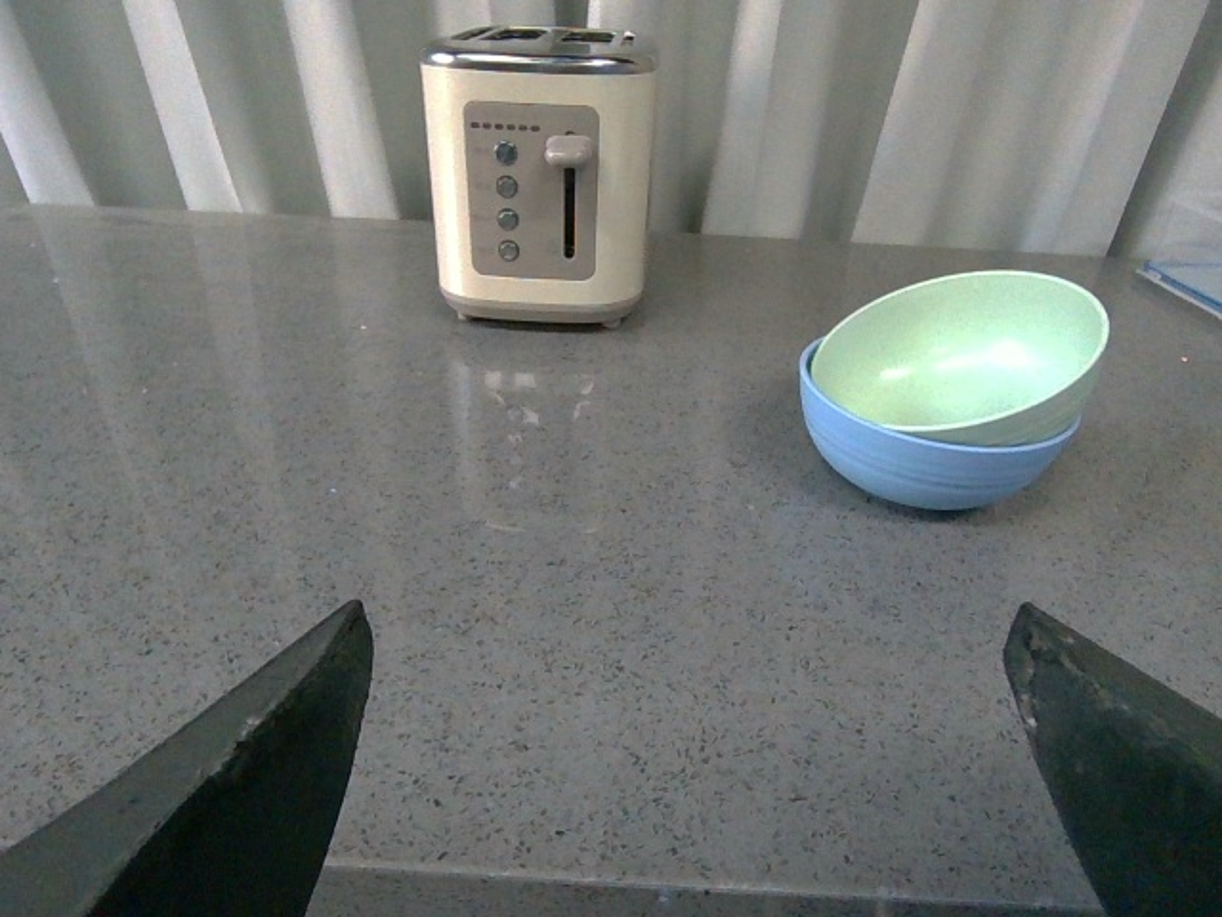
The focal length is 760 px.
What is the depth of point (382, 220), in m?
0.793
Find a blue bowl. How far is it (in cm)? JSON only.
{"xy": [905, 469], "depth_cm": 34.6}
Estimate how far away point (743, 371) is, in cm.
51.4
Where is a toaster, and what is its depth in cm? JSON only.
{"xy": [537, 113], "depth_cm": 46.7}
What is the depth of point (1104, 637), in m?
0.315
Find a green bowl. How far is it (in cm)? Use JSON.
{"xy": [982, 358], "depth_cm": 42.0}
